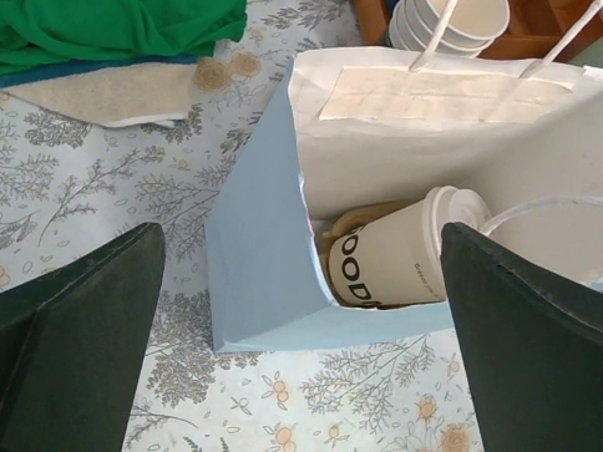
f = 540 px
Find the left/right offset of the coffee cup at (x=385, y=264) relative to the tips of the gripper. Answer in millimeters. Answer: Right: 58 mm
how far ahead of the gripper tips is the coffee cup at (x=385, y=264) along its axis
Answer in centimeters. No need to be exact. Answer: ~12 cm
